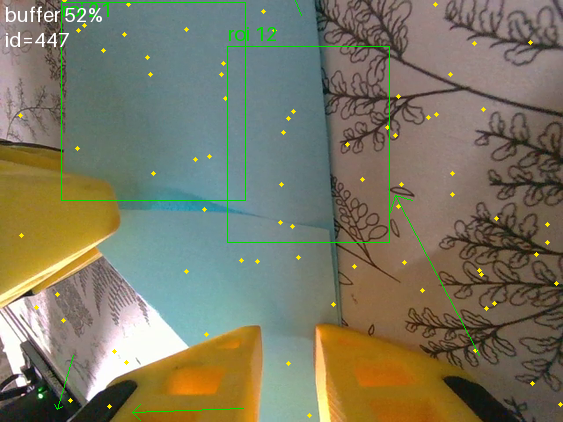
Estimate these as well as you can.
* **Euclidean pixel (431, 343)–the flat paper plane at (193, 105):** 3 inches
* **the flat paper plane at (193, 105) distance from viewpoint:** 4 inches
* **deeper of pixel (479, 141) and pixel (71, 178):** pixel (71, 178)
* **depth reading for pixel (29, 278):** 3 inches
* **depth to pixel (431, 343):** 3 inches
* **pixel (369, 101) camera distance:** 3 inches
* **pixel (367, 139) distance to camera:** 3 inches
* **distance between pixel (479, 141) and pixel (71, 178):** 4 inches
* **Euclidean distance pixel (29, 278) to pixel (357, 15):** 4 inches
